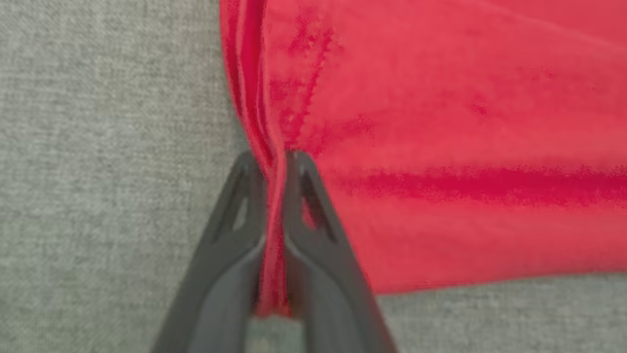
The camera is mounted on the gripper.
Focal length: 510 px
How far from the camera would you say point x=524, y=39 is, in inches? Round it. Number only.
5

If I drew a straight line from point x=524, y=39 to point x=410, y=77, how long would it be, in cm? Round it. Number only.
4

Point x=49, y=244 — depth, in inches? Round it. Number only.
4

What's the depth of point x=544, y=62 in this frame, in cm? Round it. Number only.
14

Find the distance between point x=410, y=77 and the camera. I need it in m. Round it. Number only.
0.13

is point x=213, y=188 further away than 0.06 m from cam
yes

